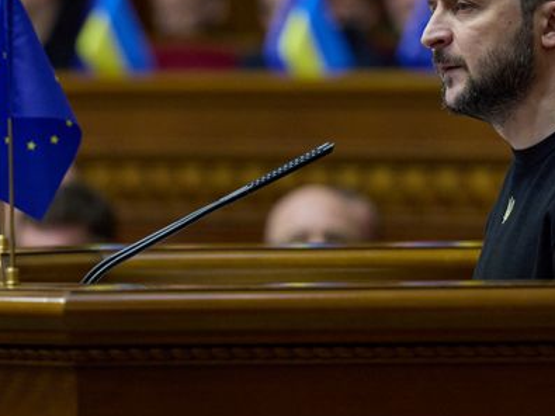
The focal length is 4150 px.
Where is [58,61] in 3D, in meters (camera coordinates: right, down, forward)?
(-0.88, -0.59, 16.77)

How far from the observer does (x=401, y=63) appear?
15.6 meters

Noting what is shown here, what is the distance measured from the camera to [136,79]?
14.8 metres

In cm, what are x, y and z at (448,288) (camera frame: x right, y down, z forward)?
(18, 8, 435)

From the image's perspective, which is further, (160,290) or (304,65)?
(304,65)

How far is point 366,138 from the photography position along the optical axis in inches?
552

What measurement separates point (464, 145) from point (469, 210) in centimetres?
23

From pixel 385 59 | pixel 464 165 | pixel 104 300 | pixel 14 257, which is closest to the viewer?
pixel 104 300

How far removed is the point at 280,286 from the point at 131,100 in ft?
34.3

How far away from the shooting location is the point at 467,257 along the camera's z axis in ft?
19.3

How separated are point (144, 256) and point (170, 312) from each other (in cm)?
147

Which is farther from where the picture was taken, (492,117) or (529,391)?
(492,117)

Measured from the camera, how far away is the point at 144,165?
576 inches

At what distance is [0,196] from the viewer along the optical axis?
5.05m

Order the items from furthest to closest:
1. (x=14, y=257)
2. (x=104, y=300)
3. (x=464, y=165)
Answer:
1. (x=464, y=165)
2. (x=14, y=257)
3. (x=104, y=300)

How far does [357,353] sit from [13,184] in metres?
0.74

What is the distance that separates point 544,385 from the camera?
4398 millimetres

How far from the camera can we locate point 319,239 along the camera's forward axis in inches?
379

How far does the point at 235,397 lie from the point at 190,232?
9772 millimetres

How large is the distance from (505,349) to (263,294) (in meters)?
0.28

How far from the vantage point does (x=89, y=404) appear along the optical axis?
14.1 feet

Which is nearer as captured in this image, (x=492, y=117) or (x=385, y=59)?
(x=492, y=117)

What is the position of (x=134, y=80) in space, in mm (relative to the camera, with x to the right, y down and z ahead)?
(-511, -453, 14799)
